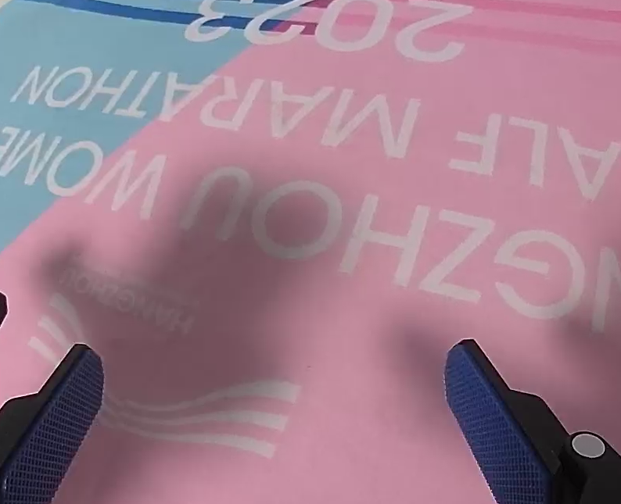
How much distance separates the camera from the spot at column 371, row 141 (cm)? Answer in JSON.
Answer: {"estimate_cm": 27.4}
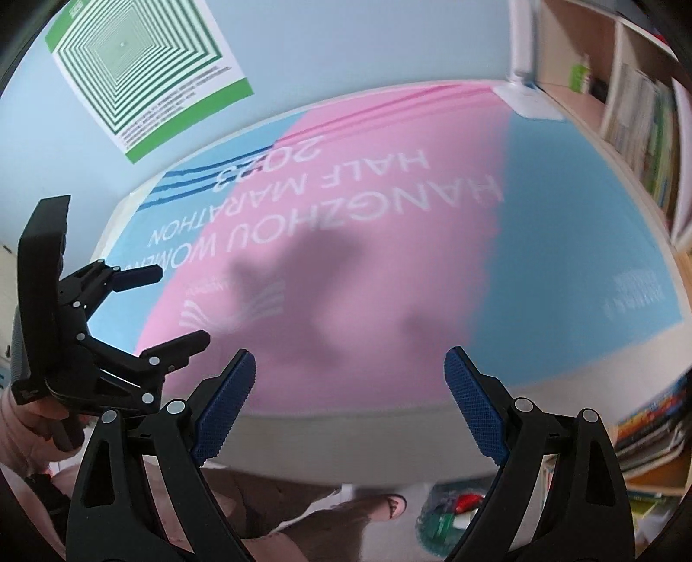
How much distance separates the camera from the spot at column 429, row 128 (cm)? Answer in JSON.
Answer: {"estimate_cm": 35.6}
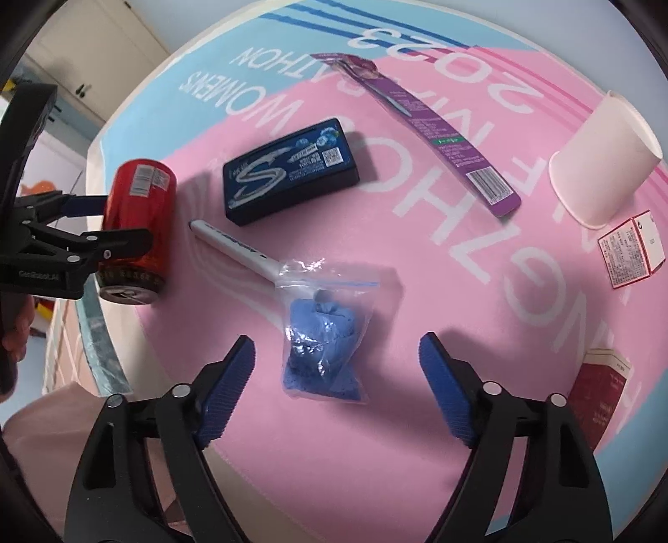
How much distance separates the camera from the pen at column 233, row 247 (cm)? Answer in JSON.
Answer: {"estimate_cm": 16.0}
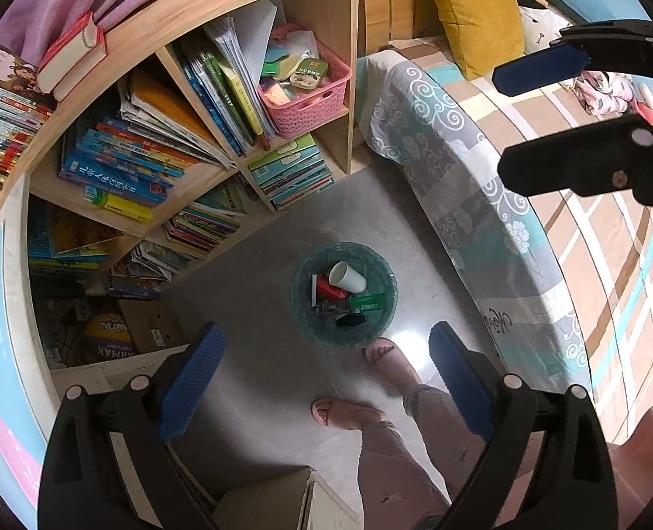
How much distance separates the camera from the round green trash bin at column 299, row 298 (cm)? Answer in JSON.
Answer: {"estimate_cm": 60.5}
